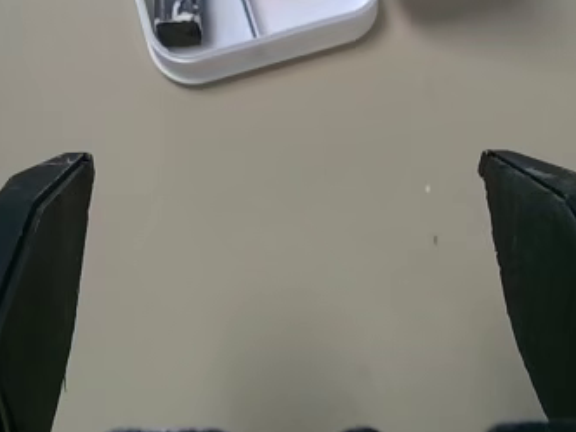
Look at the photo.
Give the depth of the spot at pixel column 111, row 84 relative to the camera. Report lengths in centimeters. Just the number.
24.3
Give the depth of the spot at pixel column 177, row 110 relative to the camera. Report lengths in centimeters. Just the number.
24.0
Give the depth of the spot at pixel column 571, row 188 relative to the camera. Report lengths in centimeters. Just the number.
10.2
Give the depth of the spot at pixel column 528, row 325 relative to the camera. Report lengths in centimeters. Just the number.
10.8
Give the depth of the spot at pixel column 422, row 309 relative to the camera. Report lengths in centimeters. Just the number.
21.9
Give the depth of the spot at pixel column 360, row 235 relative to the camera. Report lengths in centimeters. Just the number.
22.6
